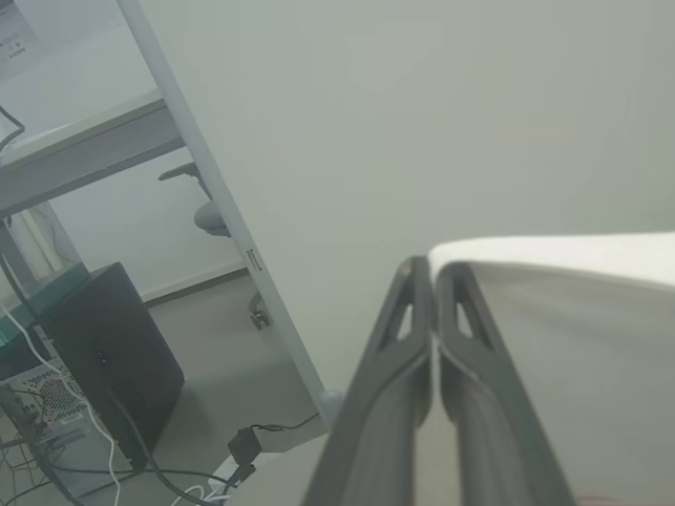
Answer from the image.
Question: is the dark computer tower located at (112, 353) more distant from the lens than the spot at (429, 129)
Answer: yep

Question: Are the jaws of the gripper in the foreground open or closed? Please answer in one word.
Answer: Closed

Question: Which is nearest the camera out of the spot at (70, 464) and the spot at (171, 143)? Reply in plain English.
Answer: The spot at (171, 143) is closer to the camera.

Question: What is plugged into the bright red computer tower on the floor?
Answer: The computer tower is black, not red.

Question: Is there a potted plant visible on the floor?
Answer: No, there is no potted plant visible on the floor.

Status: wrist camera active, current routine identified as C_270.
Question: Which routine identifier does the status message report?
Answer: C_270

